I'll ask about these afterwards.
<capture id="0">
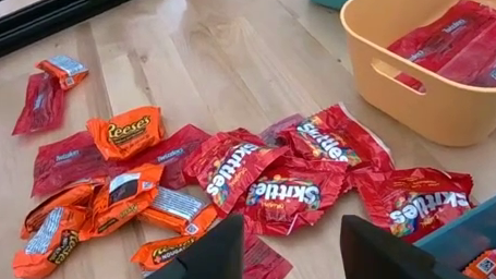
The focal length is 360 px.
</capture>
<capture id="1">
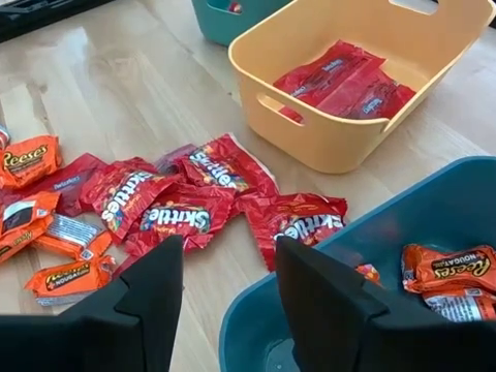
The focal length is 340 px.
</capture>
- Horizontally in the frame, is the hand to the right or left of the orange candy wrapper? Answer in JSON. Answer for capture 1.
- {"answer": "right"}
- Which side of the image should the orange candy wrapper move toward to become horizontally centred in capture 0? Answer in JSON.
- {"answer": "right"}
